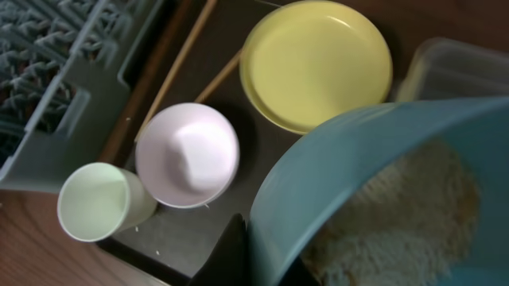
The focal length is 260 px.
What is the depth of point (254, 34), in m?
0.345
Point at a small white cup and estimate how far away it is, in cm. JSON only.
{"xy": [106, 202], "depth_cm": 27.5}
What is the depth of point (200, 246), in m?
0.314
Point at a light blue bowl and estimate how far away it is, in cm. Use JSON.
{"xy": [338, 156], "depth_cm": 7.3}
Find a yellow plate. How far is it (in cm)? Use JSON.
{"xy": [316, 66], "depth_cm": 34.4}
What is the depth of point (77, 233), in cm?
25.1
